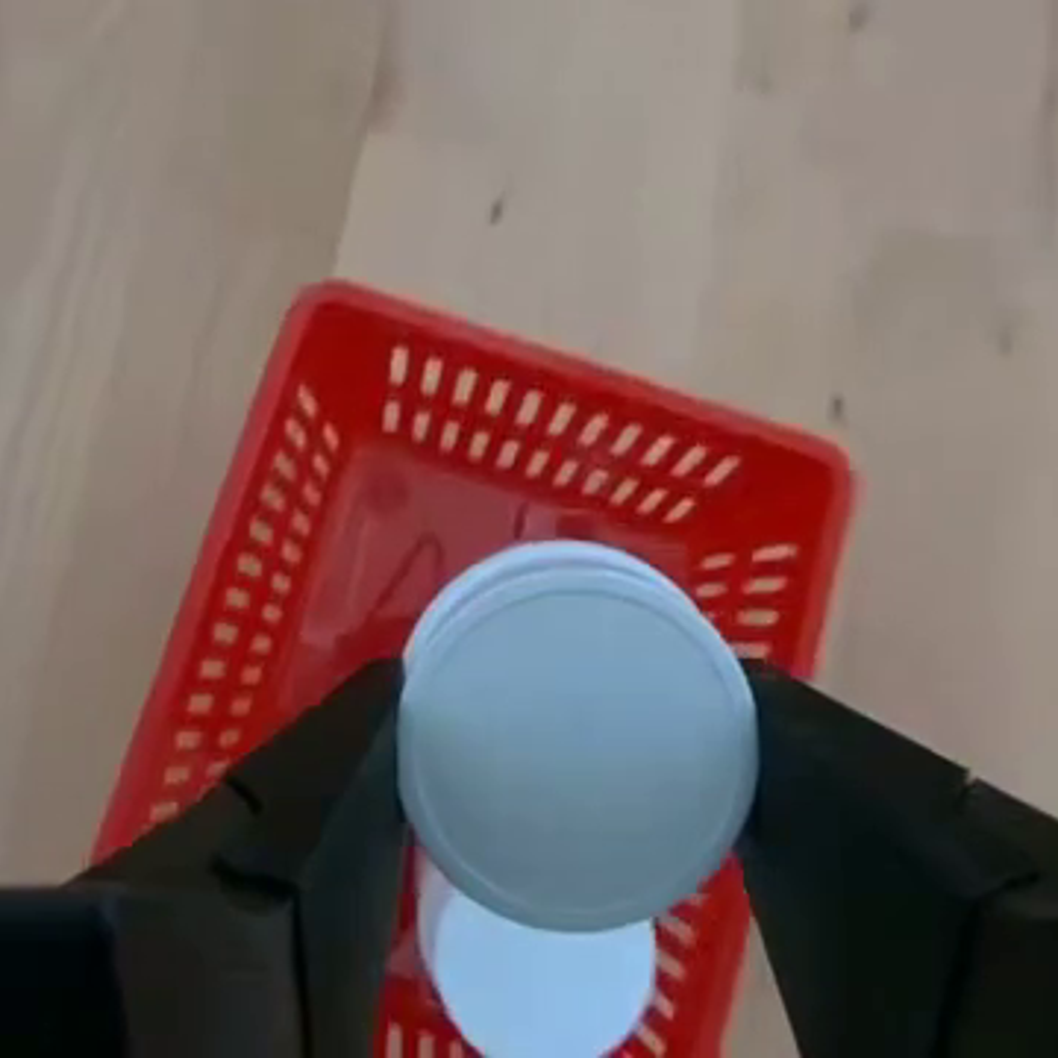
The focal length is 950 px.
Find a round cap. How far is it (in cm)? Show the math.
Position in the image: (574, 724)
Endpoints: (578, 545), (578, 930)
Apparent size = 930 - 545 = 385 px
Real size: about 3.7 cm
Distance = focal length * real size / apparent size = 950 * 3.7 / 385 = 9.1 cm
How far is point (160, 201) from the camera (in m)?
0.236
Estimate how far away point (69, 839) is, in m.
0.212
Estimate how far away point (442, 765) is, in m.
0.090
